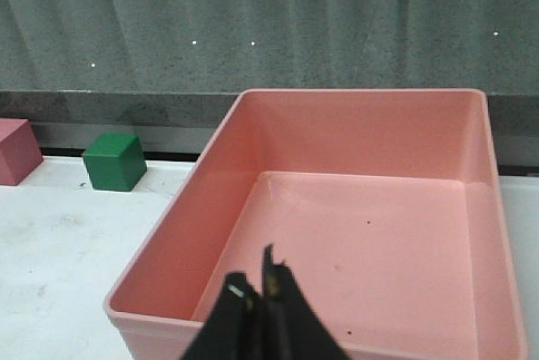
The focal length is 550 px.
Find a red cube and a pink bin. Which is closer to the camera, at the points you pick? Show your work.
Red cube: at (1, 152), depth ≈ 64.6 cm
Pink bin: at (370, 186), depth ≈ 57.6 cm
Comparison: 57.6 < 64.6
Closer to the camera: pink bin
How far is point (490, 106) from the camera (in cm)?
53.7
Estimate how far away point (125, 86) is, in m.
0.651
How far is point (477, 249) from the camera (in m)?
0.449
